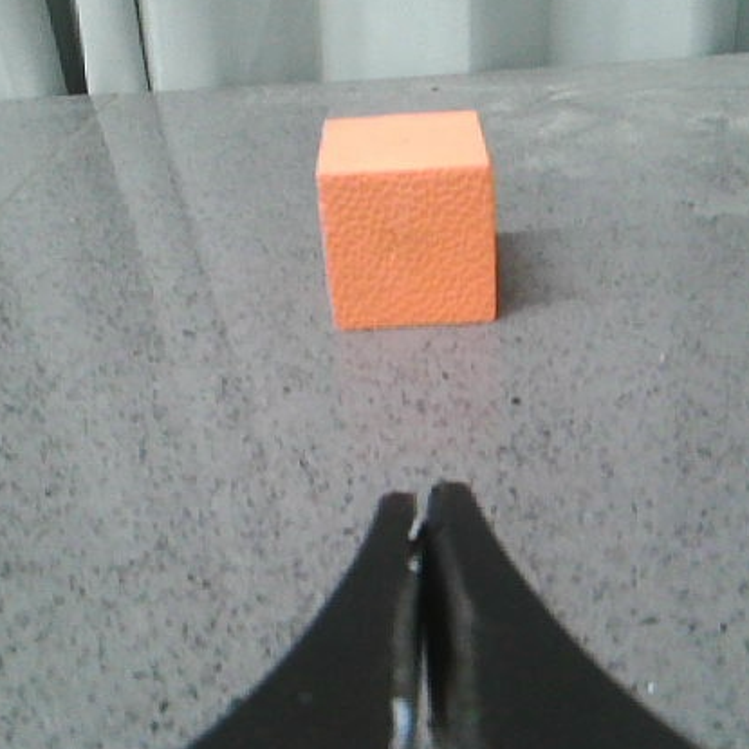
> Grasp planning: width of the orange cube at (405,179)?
0.058m
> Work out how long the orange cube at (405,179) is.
0.082m
